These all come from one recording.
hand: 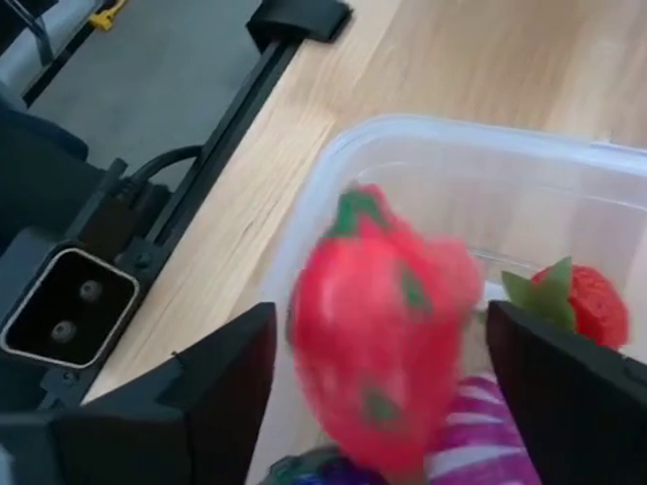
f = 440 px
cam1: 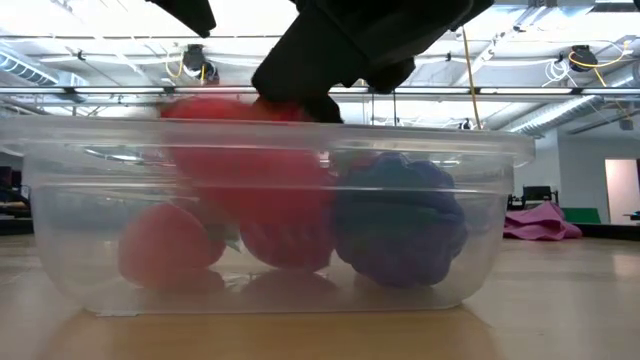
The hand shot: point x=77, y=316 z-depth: 175 millimeters
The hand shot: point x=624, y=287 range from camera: 152 millimeters
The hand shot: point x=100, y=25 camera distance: 1645 millimeters
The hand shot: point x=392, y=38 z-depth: 229 millimeters
